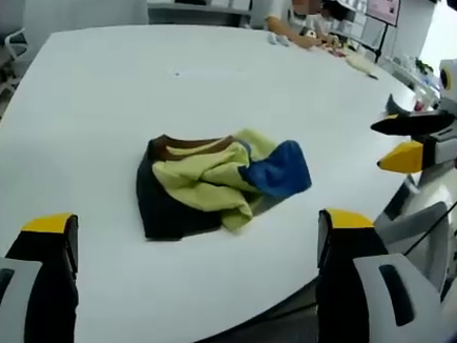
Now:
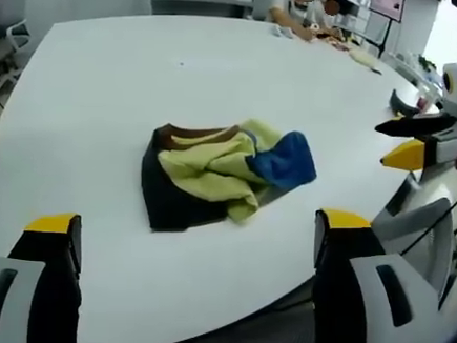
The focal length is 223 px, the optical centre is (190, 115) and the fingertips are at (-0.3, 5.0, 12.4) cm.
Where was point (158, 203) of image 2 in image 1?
[152, 212]
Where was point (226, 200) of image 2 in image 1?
[220, 210]
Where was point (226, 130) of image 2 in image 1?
[220, 141]
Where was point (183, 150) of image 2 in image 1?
[177, 161]
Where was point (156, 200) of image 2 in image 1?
[150, 210]
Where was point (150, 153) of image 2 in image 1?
[145, 163]
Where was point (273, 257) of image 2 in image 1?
[268, 264]
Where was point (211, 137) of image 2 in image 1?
[205, 147]
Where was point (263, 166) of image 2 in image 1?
[256, 176]
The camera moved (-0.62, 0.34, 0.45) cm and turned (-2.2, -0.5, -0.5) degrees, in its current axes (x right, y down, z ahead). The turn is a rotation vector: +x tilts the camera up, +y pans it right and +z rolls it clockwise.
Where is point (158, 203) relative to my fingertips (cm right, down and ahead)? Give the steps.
Match in image 1: (152, 212)
Lens distortion: small
Without the rotation = (152, 212) rotated by (2.2, 0.5, 0.5) degrees = (154, 202)
Parallax in x = 154 - 158 = -4 px, too small to triangulate
Estimated depth ≈ 27.4 cm
Right of the camera ≈ -4.3 cm
Down from the camera ≈ 11.4 cm
Offset = (right, down, depth) - fingertips = (-4.3, 11.4, 27.4) - (-0.3, 5.0, 12.4) = (-4.0, 6.4, 15.0) cm
Would closing now pinch that exact spot? no
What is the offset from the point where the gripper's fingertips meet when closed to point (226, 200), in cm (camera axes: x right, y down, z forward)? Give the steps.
Match in image 1: (220, 210)
Lens distortion: small
Without the rotation = (220, 210) rotated by (2.2, 0.5, 0.5) degrees = (221, 200)
Parallax in x = 221 - 226 = -5 px, too small to triangulate
Estimated depth ≈ 28.9 cm
Right of the camera ≈ 4.9 cm
Down from the camera ≈ 11.6 cm
Offset = (right, down, depth) - fingertips = (4.9, 11.6, 28.9) - (-0.3, 5.0, 12.4) = (5.2, 6.6, 16.5) cm
Would closing now pinch that exact spot? no
